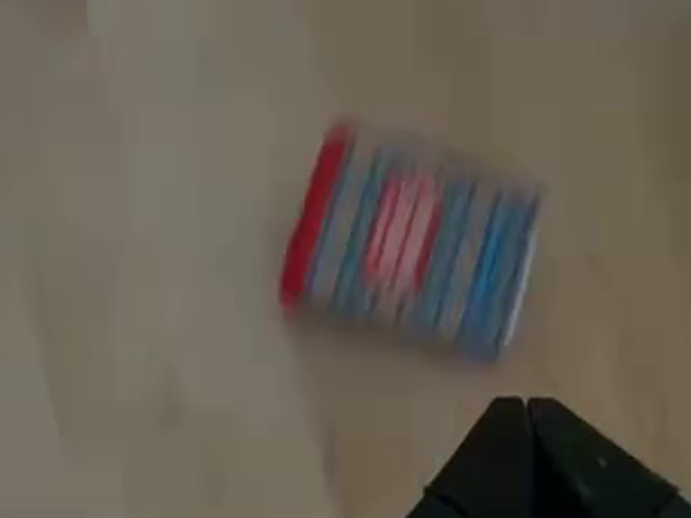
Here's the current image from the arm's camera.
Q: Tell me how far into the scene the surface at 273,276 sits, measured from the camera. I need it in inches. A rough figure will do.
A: 12 in from the camera.
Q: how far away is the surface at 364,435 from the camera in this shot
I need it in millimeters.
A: It's about 287 mm away.
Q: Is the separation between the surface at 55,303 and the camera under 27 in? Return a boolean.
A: true
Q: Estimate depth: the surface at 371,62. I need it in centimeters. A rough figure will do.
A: 32 cm, roughly.
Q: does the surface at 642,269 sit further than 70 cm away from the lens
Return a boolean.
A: false
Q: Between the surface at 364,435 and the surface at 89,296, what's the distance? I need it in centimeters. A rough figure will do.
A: ~11 cm
